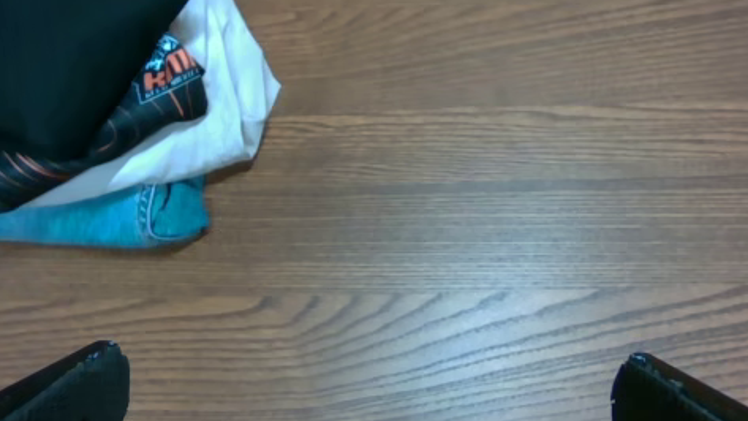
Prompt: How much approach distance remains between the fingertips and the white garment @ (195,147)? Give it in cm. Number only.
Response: 29.8

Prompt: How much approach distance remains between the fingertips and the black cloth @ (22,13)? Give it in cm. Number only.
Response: 28.6

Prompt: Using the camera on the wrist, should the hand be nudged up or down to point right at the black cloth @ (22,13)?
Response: up

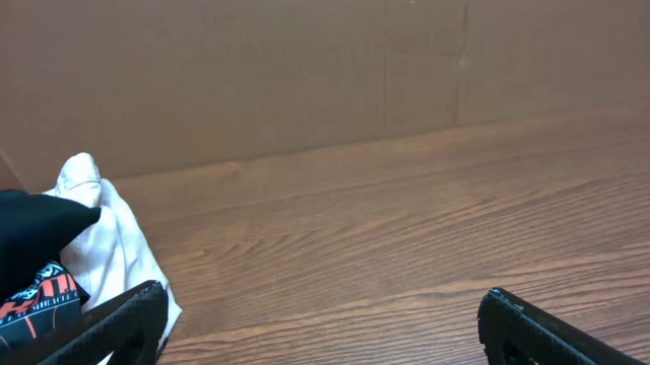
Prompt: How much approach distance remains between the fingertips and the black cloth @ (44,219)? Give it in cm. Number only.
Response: 13.0

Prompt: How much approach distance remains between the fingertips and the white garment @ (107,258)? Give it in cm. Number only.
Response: 16.7

